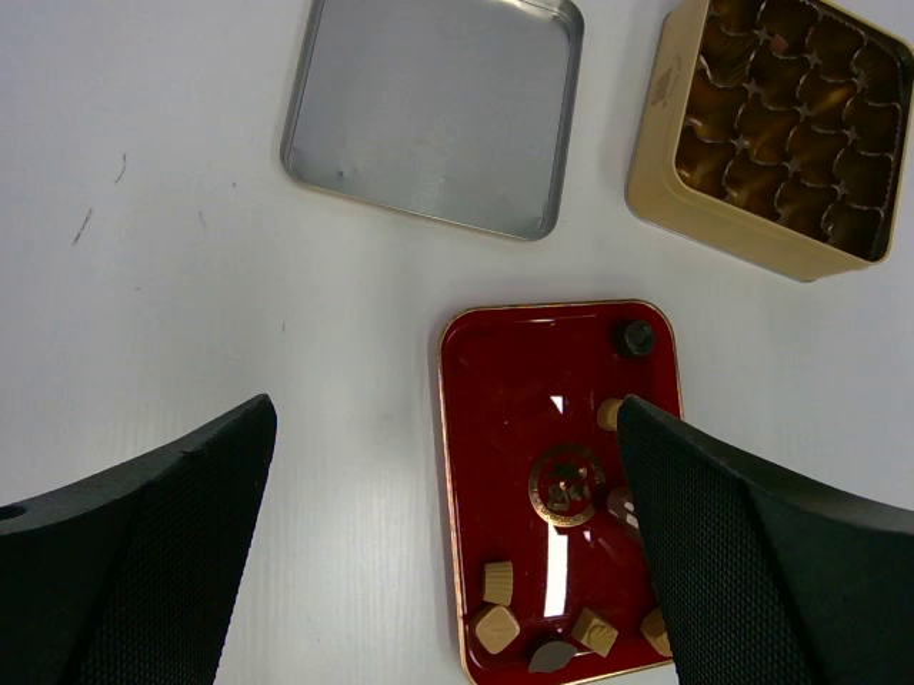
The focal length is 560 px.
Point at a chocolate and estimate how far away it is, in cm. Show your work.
Pixel: (499, 581)
Endpoints: (497, 562), (497, 604)
Size in the image = 604 - 562 = 42 px
Actual size: about 2.4 cm
Depth = focal length * actual size / size in the image = 560 * 2.4 / 42 = 32.0 cm
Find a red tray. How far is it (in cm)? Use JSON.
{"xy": [500, 371], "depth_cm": 37.2}
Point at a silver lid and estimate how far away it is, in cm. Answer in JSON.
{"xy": [429, 114], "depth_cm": 37.9}
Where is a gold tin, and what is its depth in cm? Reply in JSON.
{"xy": [743, 231], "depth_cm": 38.9}
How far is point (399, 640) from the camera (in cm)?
34.2
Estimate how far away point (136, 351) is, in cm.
32.3
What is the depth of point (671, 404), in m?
0.391
